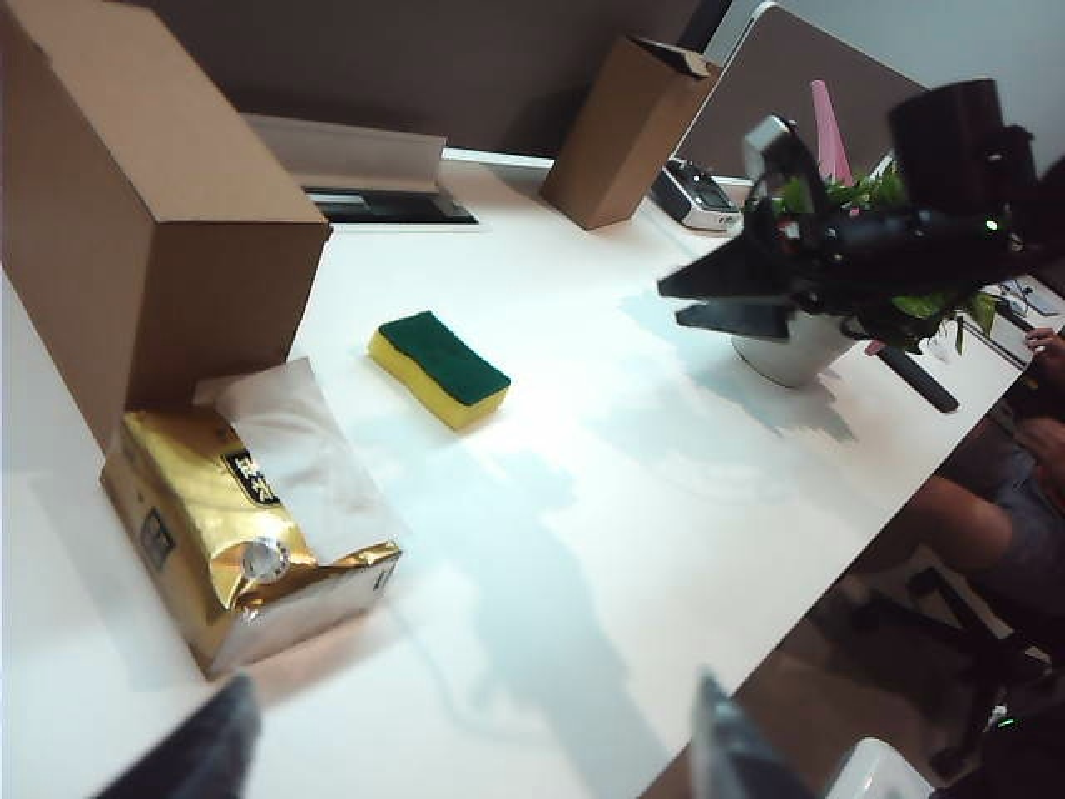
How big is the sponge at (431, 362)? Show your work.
Actual span ≈ 11.3 cm
Edges: (384, 323), (490, 412)
Span in the image = √((490 - 384)² + (412 - 323)²) = 138 px
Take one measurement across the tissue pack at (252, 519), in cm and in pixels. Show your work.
Actual span ≈ 13.8 cm
Edges: (194, 409), (313, 635)
Span in the image = √((313 - 194)² + (635 - 409)²) = 255 px
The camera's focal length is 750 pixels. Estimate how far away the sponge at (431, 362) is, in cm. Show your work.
Depth = focal length × actual span / span in the image = 750 × 11.3 / 138 = 61.4 cm
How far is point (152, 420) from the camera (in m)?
0.40
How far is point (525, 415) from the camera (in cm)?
66.4
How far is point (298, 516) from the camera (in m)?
0.39
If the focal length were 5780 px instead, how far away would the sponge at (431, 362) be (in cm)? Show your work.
Depth = focal length × actual span / span in the image = 5780 × 11.3 / 138 = 473.3 cm
